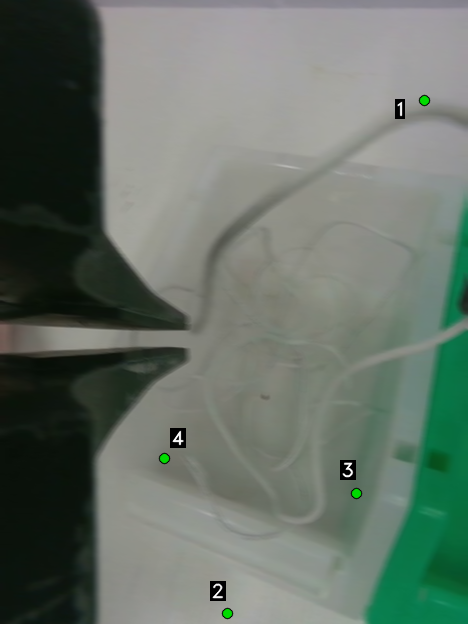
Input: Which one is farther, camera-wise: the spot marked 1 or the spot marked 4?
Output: the spot marked 1
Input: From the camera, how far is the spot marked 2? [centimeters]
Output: around 18.0 centimetres
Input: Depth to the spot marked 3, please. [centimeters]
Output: around 19.5 centimetres
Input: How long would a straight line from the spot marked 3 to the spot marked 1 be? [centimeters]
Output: around 29.1 centimetres
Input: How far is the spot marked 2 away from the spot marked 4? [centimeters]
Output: around 7.9 centimetres
